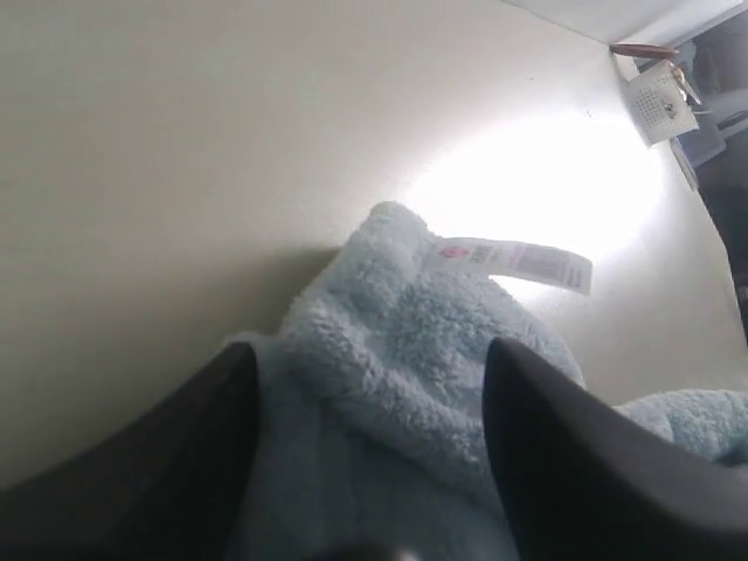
To reach the white tag, the hand has to go right.
To be level with the white tag, the gripper must still advance 5.2 cm.
Going by the hand-eye camera, the hand must shift toward the white tag up.
